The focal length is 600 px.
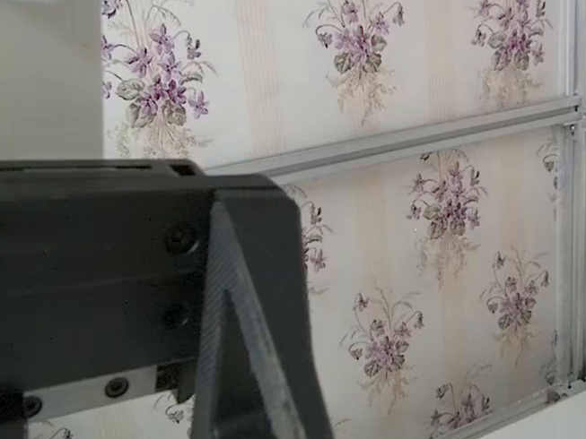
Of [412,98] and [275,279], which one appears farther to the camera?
[412,98]

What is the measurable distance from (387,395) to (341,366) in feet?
0.288

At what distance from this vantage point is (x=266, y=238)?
13.7 centimetres

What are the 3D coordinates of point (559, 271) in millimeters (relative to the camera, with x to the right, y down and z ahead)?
(409, 74, 875)

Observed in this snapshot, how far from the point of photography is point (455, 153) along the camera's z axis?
0.771 meters

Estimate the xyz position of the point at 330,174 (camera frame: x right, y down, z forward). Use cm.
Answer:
(4.9, -5.1, 70.4)

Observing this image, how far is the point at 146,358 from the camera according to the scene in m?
0.168

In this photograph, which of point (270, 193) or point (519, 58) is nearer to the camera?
point (270, 193)

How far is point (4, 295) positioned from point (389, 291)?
2.299ft

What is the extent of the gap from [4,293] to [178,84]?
546 mm

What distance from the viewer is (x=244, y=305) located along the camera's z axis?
5.15 inches

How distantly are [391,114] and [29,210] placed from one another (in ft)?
2.101

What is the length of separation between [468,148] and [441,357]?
284mm

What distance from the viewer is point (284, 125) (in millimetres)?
698

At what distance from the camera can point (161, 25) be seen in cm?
63.3

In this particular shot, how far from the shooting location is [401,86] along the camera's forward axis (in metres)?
0.724

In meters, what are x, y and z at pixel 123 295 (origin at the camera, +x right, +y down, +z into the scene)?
(-0.040, 0.017, 0.158)

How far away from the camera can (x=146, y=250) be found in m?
0.142

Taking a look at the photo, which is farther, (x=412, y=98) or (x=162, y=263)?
(x=412, y=98)

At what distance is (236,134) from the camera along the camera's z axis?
685mm

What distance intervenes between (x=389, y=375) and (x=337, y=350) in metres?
0.090
